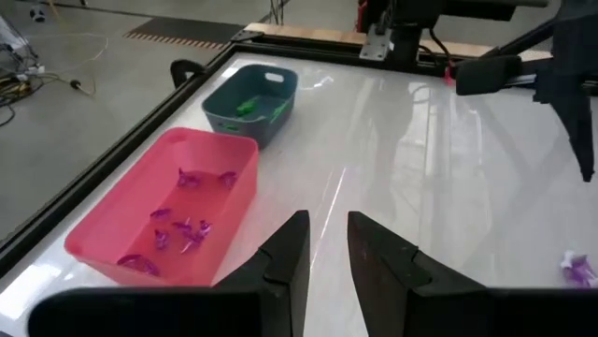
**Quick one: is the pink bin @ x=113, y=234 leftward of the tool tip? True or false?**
True.

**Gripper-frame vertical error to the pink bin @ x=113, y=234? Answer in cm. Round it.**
11cm down.

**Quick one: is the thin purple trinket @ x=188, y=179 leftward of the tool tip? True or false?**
True.

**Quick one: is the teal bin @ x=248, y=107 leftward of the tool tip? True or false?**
True.

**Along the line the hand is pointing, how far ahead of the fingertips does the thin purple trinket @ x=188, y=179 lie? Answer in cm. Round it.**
27cm.

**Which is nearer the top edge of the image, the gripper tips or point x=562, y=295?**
The gripper tips.

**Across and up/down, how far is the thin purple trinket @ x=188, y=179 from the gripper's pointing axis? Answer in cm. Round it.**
16cm to the left; 9cm down.

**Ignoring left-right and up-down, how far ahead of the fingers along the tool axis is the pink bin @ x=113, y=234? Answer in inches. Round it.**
7in.

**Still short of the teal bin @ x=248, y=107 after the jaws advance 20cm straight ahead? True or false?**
True.

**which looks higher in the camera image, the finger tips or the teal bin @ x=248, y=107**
The teal bin @ x=248, y=107.

